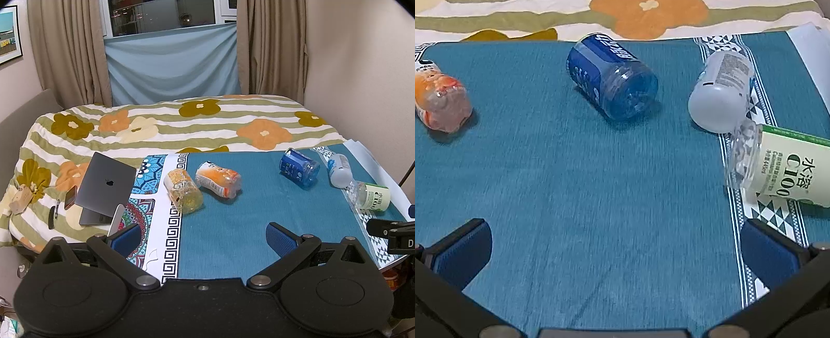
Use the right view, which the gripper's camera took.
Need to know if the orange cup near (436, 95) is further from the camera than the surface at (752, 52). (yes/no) No
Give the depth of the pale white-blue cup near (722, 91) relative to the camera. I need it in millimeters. 363 millimeters
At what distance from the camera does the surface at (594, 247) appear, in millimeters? 331 millimeters
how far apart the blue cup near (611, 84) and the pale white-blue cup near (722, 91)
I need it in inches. 4.3 inches
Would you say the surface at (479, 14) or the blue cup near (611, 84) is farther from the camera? The surface at (479, 14)
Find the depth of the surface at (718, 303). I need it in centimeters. 29.8 centimeters
